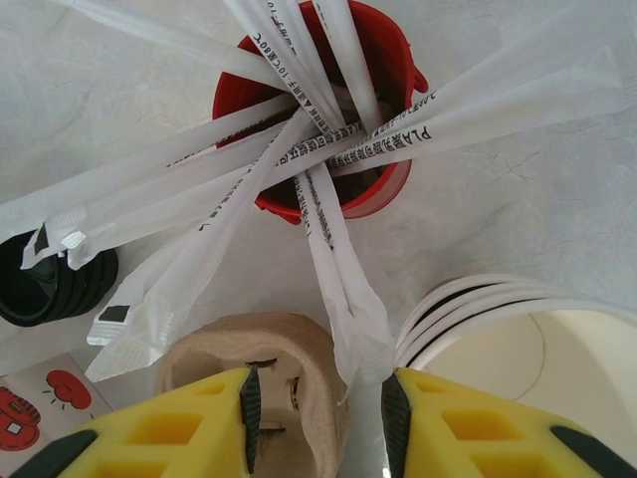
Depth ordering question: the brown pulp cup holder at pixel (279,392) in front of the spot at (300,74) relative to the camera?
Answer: No.
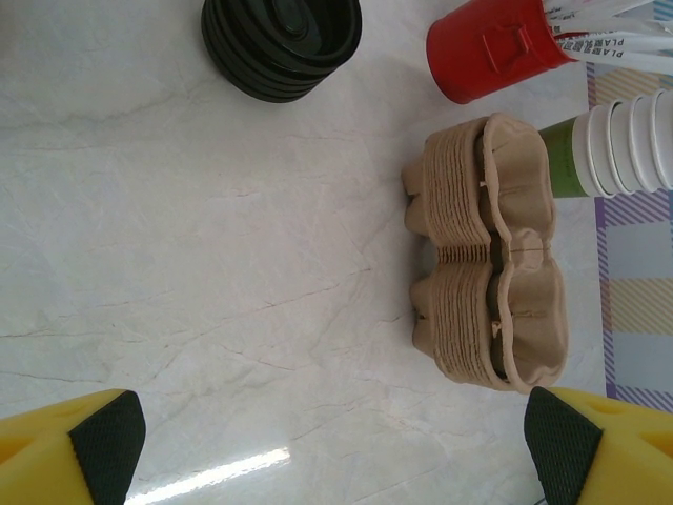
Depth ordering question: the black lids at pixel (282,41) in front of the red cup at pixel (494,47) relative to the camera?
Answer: Yes.
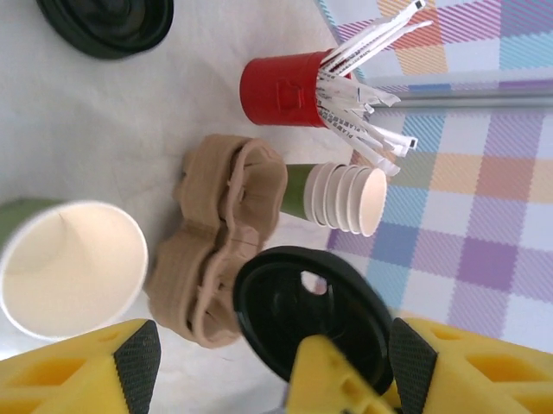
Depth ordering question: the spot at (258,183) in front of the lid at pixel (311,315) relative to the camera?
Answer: No.
